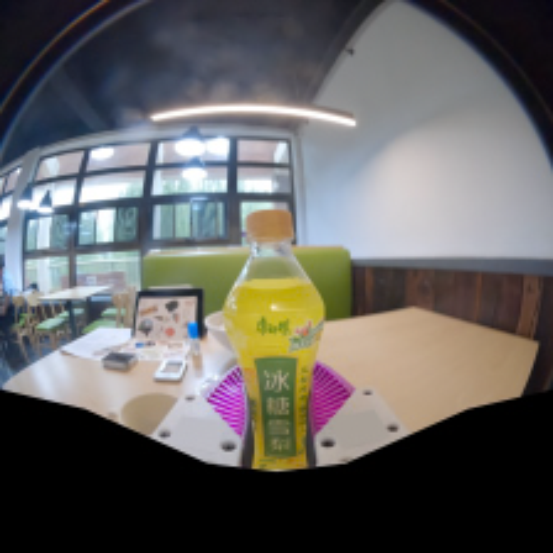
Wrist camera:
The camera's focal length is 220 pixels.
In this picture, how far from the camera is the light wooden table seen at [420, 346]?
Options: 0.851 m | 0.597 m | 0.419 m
0.419 m
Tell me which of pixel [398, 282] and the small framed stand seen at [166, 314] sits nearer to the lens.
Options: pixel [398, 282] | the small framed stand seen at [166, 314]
the small framed stand seen at [166, 314]
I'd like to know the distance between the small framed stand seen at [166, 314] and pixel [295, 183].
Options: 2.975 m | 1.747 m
2.975 m
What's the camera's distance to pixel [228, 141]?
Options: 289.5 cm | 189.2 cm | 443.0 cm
289.5 cm
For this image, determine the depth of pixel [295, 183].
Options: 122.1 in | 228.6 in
122.1 in
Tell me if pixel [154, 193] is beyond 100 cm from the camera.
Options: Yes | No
Yes
